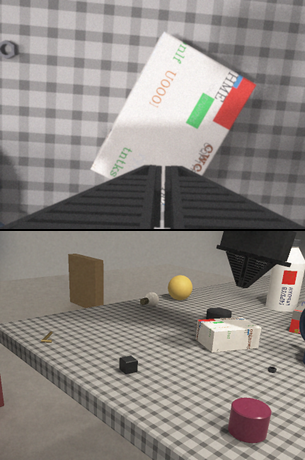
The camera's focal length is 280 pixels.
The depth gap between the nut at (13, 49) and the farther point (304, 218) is 3.5 centimetres.
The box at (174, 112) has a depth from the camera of 14.9 centimetres.
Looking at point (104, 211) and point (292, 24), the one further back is point (292, 24).
